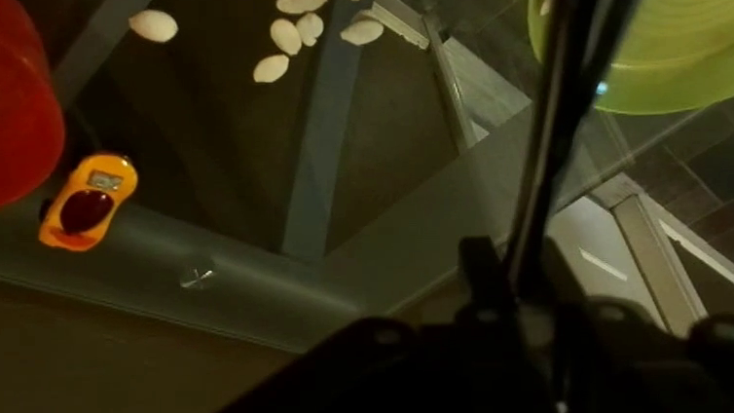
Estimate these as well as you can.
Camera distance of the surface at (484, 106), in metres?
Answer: 0.377m, roughly.
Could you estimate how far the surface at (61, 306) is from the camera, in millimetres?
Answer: Close to 470mm.
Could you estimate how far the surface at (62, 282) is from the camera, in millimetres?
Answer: It's about 445mm away.
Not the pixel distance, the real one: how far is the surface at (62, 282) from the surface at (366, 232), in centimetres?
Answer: Best guess: 19.0cm.
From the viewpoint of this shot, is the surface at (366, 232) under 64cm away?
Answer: yes
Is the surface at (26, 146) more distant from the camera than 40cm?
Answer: no
